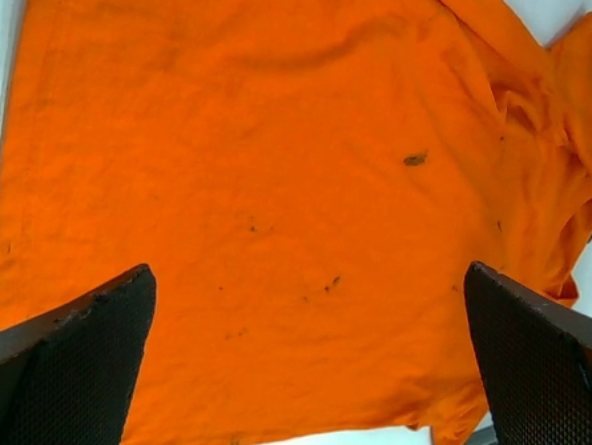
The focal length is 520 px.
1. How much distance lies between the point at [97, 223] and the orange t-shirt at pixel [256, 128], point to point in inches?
4.0in.
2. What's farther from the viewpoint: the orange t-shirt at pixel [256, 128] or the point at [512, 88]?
The point at [512, 88].
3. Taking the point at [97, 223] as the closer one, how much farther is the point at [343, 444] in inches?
8.1in.
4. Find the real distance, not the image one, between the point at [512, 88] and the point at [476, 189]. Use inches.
3.4in.
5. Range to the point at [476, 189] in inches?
17.0in.
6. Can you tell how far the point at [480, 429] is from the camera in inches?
25.1in.
